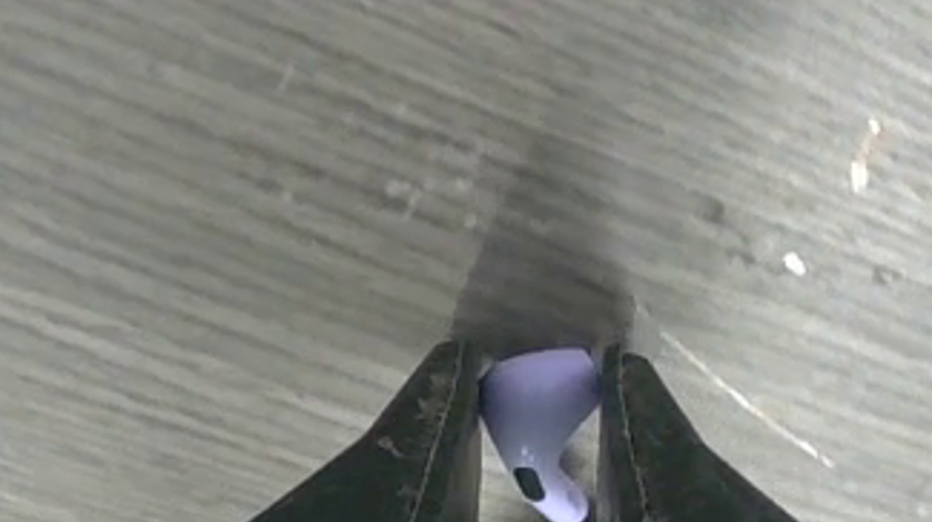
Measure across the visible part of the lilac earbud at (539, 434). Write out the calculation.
Physical size ≈ 2.2 cm
Opposite edges: (539, 351), (539, 511)
Size in pixels = 511 - 351 = 160 px
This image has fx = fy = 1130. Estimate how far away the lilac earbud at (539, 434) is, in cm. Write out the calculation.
Depth = focal length × physical size / size in pixels = 1130 × 2.2 / 160 = 15.5 cm
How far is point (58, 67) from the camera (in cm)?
12.9
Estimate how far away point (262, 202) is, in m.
0.139
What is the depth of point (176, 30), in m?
0.127
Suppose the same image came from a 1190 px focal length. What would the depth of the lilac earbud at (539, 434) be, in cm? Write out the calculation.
Depth = focal length × physical size / size in pixels = 1190 × 2.2 / 160 = 16.4 cm
